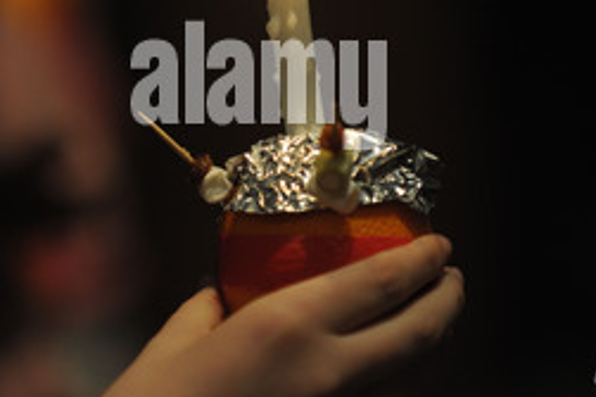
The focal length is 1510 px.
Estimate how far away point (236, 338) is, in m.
0.487
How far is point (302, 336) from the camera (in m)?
0.484
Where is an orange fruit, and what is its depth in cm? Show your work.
Location: (305, 246)
Edge pixels: (219, 267), (426, 217)
Size in pixels = √((426 − 219)² + (267 − 217)²) = 213 px
Real size ≈ 7.1 cm
Distance = focal length × real size ÷ size in pixels = 1510 × 7.1 ÷ 213 = 50.3 cm
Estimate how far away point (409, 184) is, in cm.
52.0
